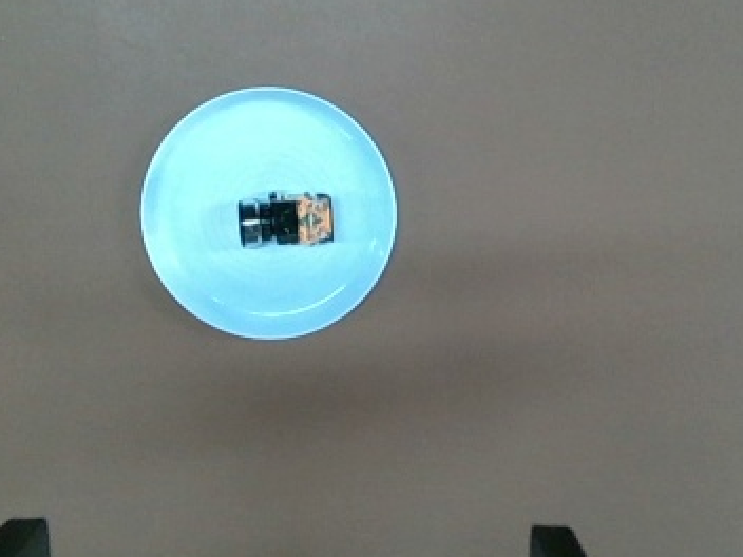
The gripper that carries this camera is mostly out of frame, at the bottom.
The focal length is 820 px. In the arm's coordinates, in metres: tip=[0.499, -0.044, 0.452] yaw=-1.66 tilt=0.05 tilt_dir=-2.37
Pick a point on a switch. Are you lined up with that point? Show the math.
Switch: at (286, 222)
Where the gripper would land: (306, 240)
Gap right in the picture ≈ -0.014 m
Gap up in the picture ≈ 0.014 m
Picture right, in the arm's axes = (cos(yaw), sin(yaw)) = (cos(-1.66), sin(-1.66)) = (-0.089, -0.996)
Picture up, in the arm's axes = (-sin(yaw), cos(yaw)) = (0.996, -0.089)
Move = gap right × picture right + gap up × picture up = -0.014 × (-0.089, -0.996) + 0.014 × (0.996, -0.089) = (0.015, 0.013) m
New position = tip + move = (0.499, -0.044) + (0.015, 0.013) = (0.514, -0.031) m
Distance to move = √(0.015² + 0.013²) = 0.01985 m
Lined up (within 0.02 m)? 0.01985 < 0.02, so yes
